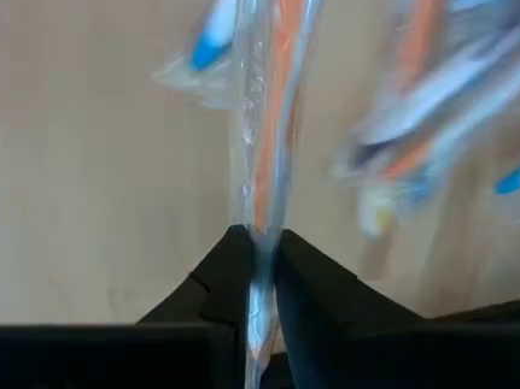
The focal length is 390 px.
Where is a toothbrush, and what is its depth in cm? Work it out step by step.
Pixel: (215, 39)
Edge pixels: (207, 16), (234, 28)
Span in pixels = √((234 - 207)² + (28 - 16)²) = 30 px
Actual span ≈ 1.0 cm
Distance from the camera = focal length · actual span / span in pixels = 390 · 1.0 / 30 = 13.0 cm
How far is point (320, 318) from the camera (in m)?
0.067
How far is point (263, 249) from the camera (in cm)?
10.1
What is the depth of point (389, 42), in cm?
15.7
